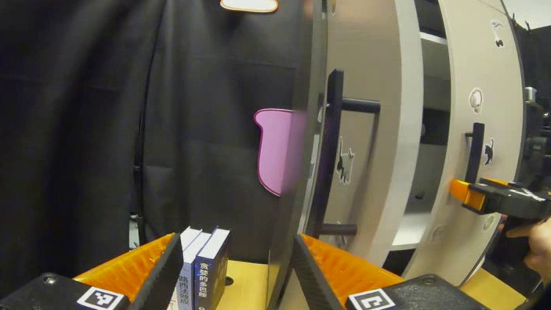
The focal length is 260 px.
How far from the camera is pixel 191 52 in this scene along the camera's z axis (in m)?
0.658

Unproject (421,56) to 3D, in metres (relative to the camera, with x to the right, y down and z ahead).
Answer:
(0.086, -0.060, 0.116)

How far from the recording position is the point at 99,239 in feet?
1.779

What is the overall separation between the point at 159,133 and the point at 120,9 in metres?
0.409

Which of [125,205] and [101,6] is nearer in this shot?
[101,6]

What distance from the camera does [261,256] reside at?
2.750ft

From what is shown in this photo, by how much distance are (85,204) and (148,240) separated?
1.014ft

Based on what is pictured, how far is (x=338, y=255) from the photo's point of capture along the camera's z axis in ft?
0.396

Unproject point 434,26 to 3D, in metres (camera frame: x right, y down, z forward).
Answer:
(0.512, -0.417, 0.557)

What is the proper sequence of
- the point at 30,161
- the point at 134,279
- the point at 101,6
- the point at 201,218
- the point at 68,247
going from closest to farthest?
the point at 134,279, the point at 30,161, the point at 101,6, the point at 68,247, the point at 201,218

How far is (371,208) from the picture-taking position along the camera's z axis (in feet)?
0.488

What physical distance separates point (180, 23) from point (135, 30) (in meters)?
0.164

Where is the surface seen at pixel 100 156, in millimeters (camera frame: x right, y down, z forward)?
(-435, 18, 520)

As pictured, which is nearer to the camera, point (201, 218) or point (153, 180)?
point (153, 180)

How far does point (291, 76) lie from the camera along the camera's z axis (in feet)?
2.294

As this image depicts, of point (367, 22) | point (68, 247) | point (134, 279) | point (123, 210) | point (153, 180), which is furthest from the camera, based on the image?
point (153, 180)

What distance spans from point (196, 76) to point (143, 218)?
1.771ft

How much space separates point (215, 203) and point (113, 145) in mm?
376

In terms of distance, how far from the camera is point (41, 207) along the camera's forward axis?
0.335 meters

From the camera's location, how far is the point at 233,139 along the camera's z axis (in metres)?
0.735

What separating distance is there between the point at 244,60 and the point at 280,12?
21.6 cm

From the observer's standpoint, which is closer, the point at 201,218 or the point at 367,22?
the point at 367,22

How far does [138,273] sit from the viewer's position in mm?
89
